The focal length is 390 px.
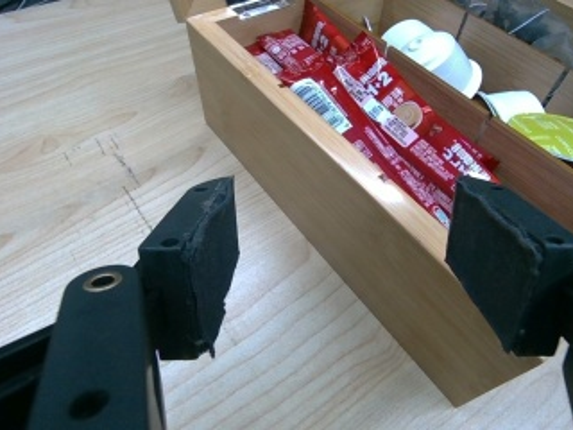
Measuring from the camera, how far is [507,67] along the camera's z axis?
0.728 ft

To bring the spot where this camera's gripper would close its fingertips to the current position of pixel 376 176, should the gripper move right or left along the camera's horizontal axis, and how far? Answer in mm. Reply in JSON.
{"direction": "right", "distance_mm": 21}

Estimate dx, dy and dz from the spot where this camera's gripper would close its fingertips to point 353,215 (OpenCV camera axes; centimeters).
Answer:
(1.5, 0.5, 5.5)

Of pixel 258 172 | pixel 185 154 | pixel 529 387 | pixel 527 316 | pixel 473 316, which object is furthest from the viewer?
pixel 185 154

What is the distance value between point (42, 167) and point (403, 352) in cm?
23.7

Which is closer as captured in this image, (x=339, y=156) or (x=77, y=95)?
(x=339, y=156)

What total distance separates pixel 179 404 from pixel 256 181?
128 millimetres

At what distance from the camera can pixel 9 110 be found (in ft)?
0.93

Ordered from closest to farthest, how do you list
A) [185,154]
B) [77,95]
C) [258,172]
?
[258,172]
[185,154]
[77,95]

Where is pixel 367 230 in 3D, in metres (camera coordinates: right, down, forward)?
(0.034, 0.006, 0.158)

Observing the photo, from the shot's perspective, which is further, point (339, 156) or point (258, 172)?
point (258, 172)

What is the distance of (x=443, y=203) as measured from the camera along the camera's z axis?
170 mm

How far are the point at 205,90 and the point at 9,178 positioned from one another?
0.13 metres

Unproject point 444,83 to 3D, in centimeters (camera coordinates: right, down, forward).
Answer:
(7.8, -6.5, 18.6)

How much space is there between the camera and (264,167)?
223 millimetres

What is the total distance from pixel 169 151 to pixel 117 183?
1.50 inches

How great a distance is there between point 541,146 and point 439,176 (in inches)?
1.83

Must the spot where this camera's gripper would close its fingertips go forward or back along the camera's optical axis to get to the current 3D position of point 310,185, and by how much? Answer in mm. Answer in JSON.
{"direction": "forward", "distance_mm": 77}

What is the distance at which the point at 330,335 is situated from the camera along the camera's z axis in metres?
0.19

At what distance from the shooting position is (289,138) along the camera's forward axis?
0.587 feet

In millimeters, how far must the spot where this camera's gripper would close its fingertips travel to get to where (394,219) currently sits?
41

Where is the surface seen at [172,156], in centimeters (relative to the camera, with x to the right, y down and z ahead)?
(-7.3, -3.7, 25.7)

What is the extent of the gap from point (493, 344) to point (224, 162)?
18.6 cm

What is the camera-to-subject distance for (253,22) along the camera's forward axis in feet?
0.75

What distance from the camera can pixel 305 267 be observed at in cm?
20.8

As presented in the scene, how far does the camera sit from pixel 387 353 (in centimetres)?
18.1

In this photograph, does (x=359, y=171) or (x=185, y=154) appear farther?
(x=185, y=154)
